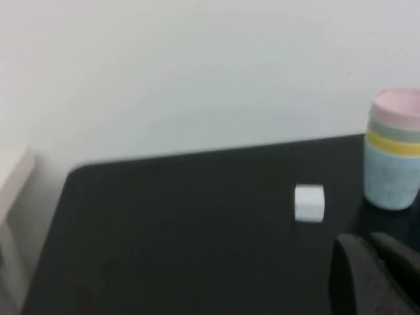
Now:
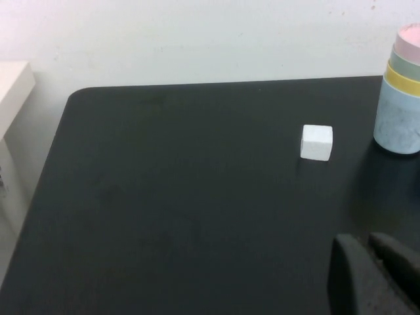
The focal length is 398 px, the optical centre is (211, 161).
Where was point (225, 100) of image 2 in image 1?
[218, 166]
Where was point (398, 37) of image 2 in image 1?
[373, 102]
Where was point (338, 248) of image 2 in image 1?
on the gripper
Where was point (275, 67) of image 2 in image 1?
[264, 131]
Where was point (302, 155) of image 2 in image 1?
[296, 218]
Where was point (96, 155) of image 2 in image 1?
[95, 230]
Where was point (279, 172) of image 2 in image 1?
[276, 237]
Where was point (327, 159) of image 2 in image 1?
[320, 220]
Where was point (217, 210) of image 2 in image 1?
[217, 281]
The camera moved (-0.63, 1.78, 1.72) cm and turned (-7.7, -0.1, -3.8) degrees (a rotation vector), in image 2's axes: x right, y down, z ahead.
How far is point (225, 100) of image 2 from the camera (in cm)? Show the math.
Same point in image 1: (218, 166)
Lens distortion: small
With the camera's turn undone = (218, 166) rotated by (7.7, 0.1, 3.8) degrees = (220, 113)
Disparity in y = 113 - 100 = 13 px
Pixels from centre = 113 - 161 = -48 px
Depth = (focal length * move down - pixels from centre * move ahead) / disparity = (398 * 1.78 - (-48) * 1.72) / 13 = (708.44 - (-82.56)) / 13 = 791 / 13 = 60.8 cm
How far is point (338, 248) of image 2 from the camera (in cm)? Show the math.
Same point in image 1: it moves with the camera, so can't triangulate
Estimated depth ≈ 10.9 cm
